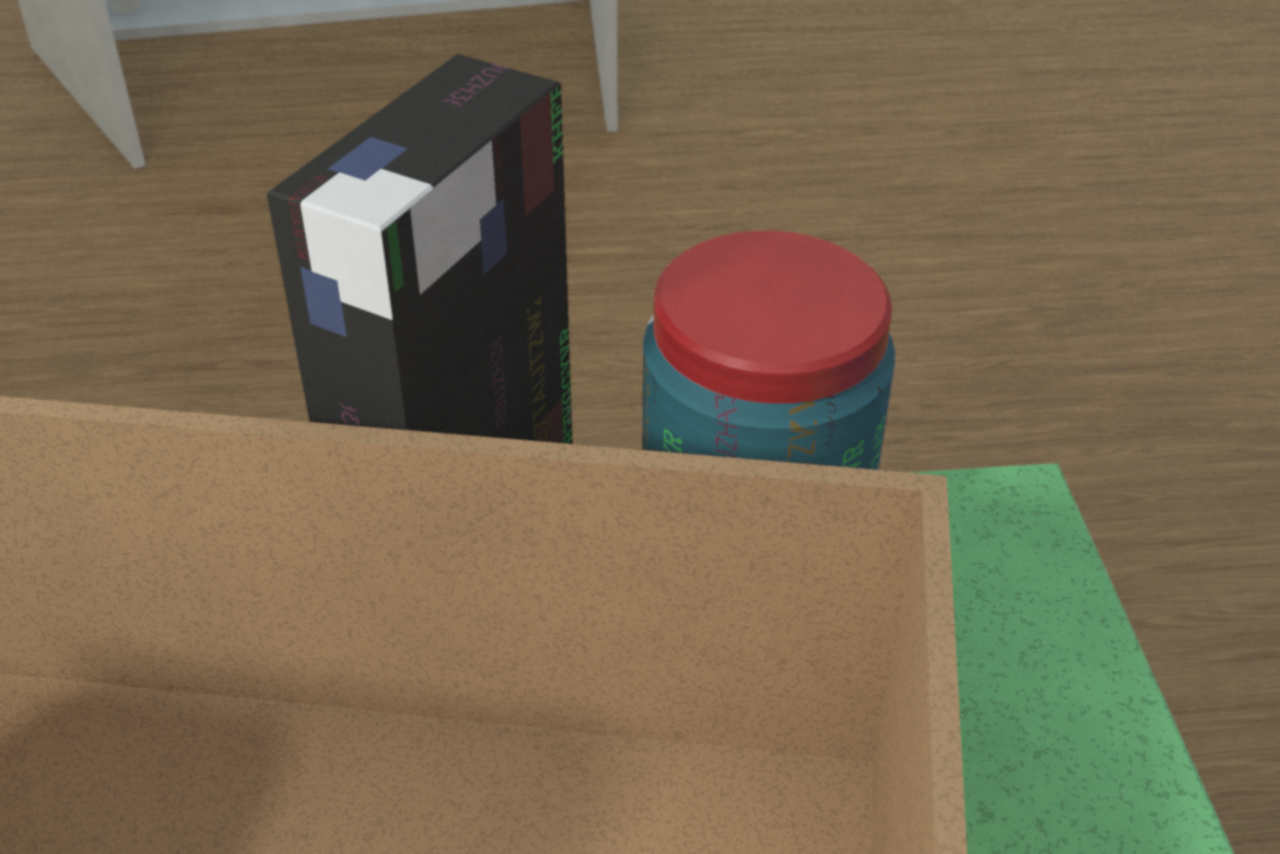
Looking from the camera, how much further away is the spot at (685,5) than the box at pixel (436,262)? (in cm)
The gap is 185.5 centimeters.
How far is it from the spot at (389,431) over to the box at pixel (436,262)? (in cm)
Approximately 4.8 centimeters.
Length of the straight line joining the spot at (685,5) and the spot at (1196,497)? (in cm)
Roughly 117.3 centimeters.
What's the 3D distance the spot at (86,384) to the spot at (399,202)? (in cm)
That's roughly 130.0 centimeters.
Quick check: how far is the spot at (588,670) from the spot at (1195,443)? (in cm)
Around 120.6 centimeters, point to point.
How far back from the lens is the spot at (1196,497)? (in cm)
The camera is 144.5 centimeters from the spot at (1196,497).
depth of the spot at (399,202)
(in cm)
37.4 centimeters.
